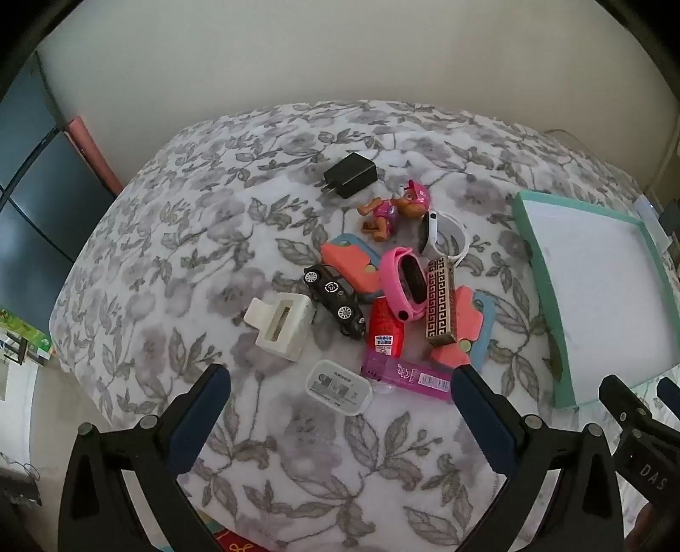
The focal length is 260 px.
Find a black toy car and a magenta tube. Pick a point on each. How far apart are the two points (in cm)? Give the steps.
Black toy car: pixel (335, 299), depth: about 20.2 cm
Magenta tube: pixel (414, 375), depth: about 17.4 cm
Difference across the image: about 7.8 cm
Depth difference = 20.2 - 17.4 = 2.8 cm
Distance = sqrt(difference across the image^2 + depth difference^2) = sqrt(7.8^2 + 2.8^2) = 8.3 cm
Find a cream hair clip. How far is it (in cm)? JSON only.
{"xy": [280, 327], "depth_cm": 20.3}
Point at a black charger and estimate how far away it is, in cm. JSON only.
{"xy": [350, 175], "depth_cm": 27.9}
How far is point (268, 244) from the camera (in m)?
0.280
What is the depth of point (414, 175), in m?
0.293
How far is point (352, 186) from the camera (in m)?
0.286
